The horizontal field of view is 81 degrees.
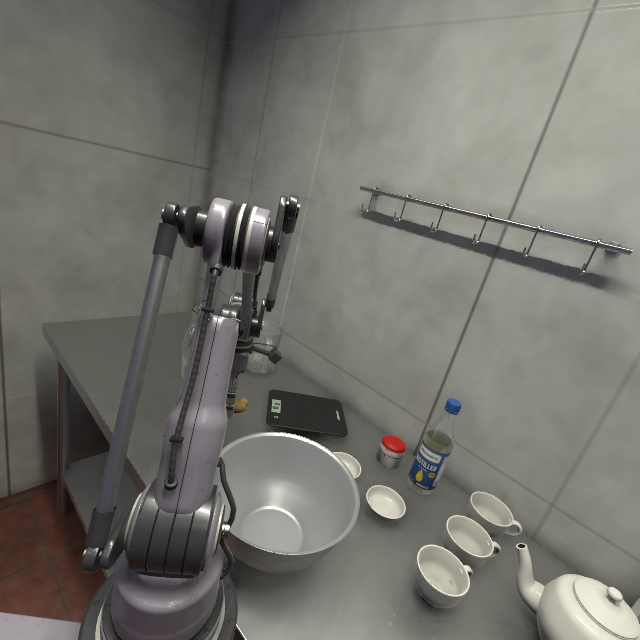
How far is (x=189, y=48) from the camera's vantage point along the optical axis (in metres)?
1.283

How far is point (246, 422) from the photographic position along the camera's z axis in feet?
3.114

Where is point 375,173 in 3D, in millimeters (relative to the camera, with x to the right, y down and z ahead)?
(148, -392, 993)

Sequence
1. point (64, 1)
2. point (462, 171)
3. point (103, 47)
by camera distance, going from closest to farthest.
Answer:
point (462, 171)
point (64, 1)
point (103, 47)

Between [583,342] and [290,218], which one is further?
[583,342]

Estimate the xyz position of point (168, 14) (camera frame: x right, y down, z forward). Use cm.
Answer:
(-49.1, -99.0, 120.3)

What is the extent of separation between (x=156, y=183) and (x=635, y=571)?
1694 mm

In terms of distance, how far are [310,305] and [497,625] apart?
0.869 meters

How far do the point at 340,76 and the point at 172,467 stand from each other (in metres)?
1.091

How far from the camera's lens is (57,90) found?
108.7cm

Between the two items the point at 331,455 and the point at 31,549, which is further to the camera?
the point at 31,549

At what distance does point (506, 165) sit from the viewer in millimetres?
778

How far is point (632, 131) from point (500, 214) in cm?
23.9

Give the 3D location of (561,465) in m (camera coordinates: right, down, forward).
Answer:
(0.495, 0.298, 0.760)

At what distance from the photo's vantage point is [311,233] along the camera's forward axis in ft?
3.836

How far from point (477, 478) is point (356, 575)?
1.313 ft

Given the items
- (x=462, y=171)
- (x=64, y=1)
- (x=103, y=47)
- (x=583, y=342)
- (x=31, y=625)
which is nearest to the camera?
(x=31, y=625)

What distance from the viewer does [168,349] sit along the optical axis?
119.7 cm

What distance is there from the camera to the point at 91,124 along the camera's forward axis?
3.855 feet

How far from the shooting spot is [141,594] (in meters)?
0.357

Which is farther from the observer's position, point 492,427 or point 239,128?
point 239,128

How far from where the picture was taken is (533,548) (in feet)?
2.584

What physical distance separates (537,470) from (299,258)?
0.857 metres
